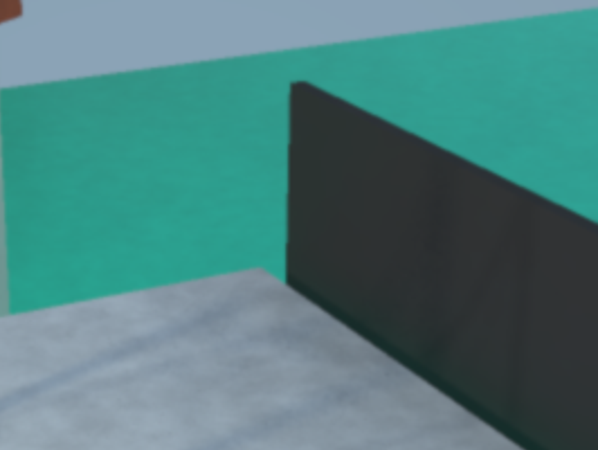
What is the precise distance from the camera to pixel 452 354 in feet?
5.975

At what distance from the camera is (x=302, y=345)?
6.159 feet

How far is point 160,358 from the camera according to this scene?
1.835 meters

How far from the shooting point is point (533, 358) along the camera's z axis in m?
1.695

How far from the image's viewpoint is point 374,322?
1.955 m
